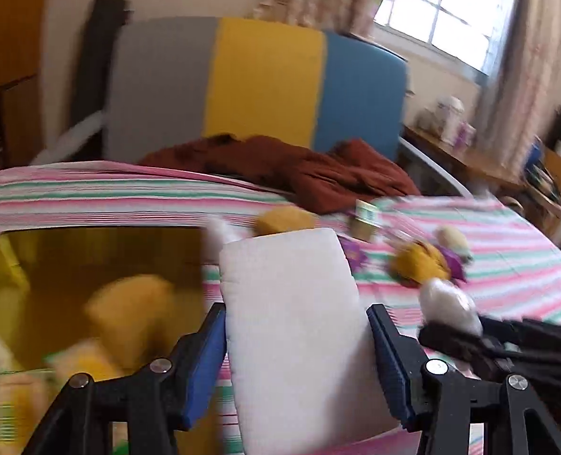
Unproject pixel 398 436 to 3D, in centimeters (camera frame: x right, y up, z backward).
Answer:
(9.4, -17.1, -17.8)

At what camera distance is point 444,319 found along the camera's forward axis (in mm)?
148

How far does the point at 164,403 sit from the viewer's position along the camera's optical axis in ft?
0.21

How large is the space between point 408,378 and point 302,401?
0.125 ft

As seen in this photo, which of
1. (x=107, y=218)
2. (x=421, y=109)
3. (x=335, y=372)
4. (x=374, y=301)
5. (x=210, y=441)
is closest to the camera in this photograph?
(x=335, y=372)

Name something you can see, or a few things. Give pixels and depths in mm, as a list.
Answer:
- yellow bin (76, 233): 266 mm

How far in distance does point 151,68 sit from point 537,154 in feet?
7.80

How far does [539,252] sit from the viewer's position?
0.53 meters

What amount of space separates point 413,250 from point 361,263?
0.07m

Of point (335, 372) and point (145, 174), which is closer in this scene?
point (335, 372)

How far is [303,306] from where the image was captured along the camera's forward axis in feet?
0.37

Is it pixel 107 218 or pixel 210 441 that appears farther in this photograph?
pixel 107 218

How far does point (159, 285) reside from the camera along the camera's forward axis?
20.3 cm

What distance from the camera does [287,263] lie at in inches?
4.94

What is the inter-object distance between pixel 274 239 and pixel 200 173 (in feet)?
1.31

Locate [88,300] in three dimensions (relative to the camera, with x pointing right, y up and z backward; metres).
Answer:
(-0.201, -0.074, -0.250)

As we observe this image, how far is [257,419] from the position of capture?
0.276 feet

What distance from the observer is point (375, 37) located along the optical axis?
45.54 inches
